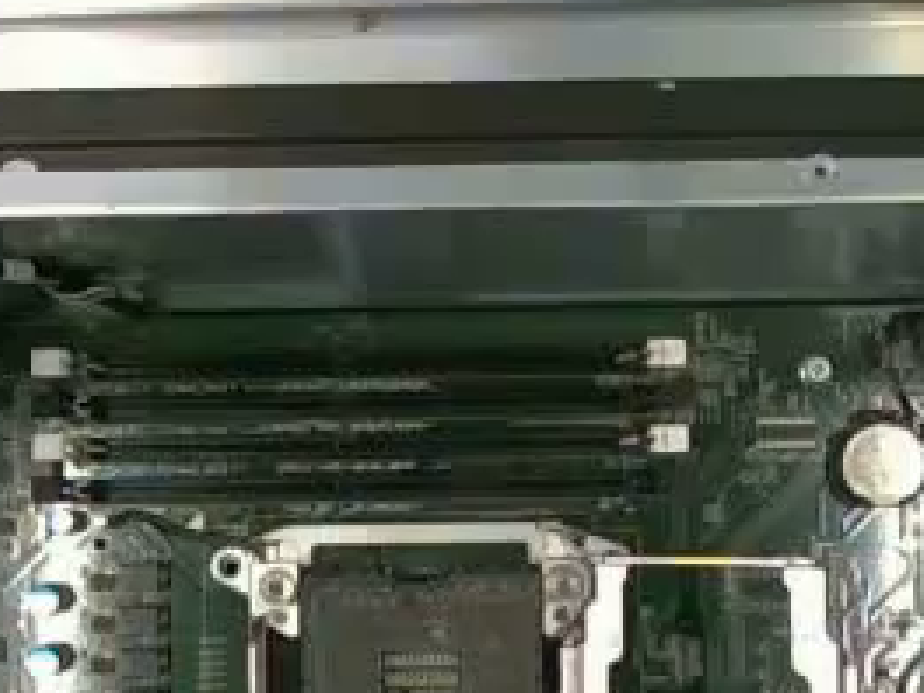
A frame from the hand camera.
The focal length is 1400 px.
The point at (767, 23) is 0 cm above the tabletop.
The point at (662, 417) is 3 cm above the tabletop.
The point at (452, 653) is 2 cm above the tabletop.
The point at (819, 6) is 0 cm above the tabletop.
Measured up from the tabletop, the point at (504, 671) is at 2 cm.
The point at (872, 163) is 17 cm above the tabletop.
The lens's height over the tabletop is 36 cm.
